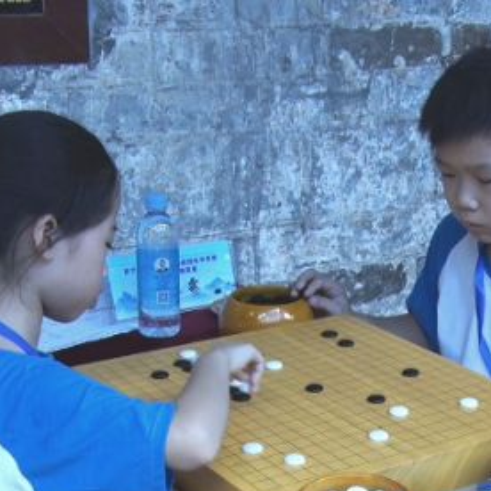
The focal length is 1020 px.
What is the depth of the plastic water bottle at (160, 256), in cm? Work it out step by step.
Endpoints: (156, 191), (159, 337)
Physical size ~ 27.9 cm
Size in the image = sqrt((159 - 156)**2 + (337 - 191)**2) = 146 px
Distance from the camera = focal length * physical size / size in the image = 1020 * 27.9 / 146 = 194.9 cm
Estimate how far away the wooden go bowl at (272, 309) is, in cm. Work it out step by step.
Endpoints: (219, 323), (310, 306)
Physical size ~ 15.5 cm
Size in the image = sqrt((310 - 219)**2 + (323 - 306)**2) = 93 px
Distance from the camera = focal length * physical size / size in the image = 1020 * 15.5 / 93 = 170.0 cm
